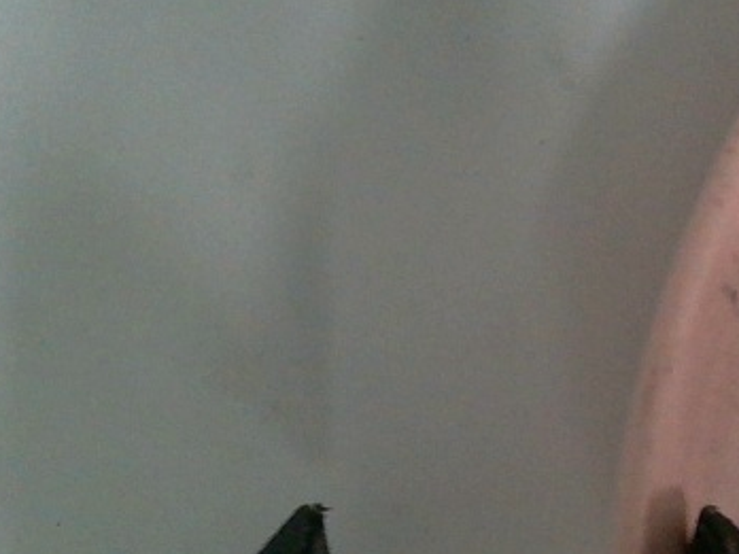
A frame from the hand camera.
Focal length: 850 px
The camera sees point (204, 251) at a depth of 0.109 metres.
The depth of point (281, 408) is 0.108 metres.
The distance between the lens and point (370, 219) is 0.110 metres.
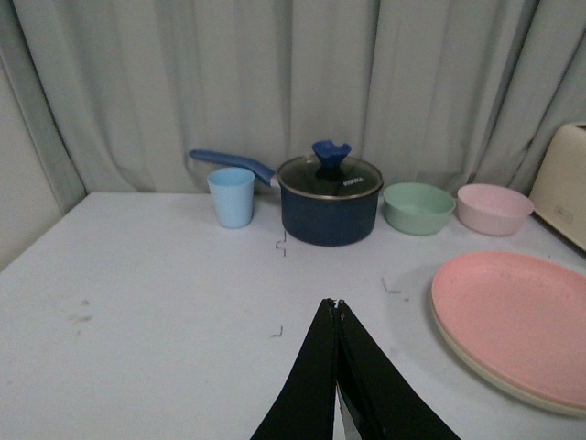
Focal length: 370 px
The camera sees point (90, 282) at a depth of 0.507 metres.
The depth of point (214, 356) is 0.401 metres.
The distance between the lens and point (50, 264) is 0.541 metres.
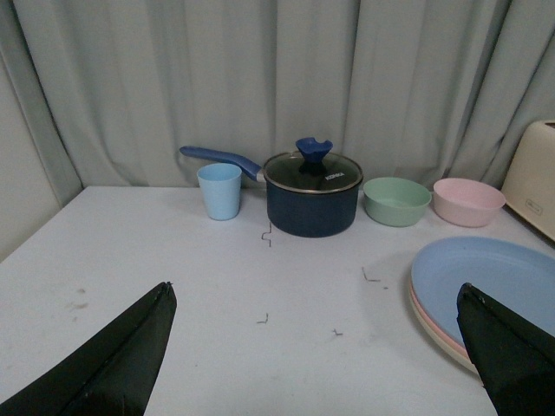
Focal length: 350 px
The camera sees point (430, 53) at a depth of 0.557 metres.
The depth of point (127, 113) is 0.619 metres.
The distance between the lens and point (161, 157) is 0.671 metres.
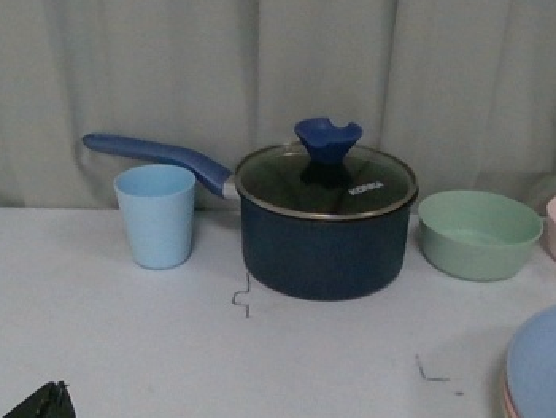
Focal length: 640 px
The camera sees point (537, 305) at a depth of 0.574 metres.
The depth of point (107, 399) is 0.459 metres.
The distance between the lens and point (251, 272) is 0.609 metres.
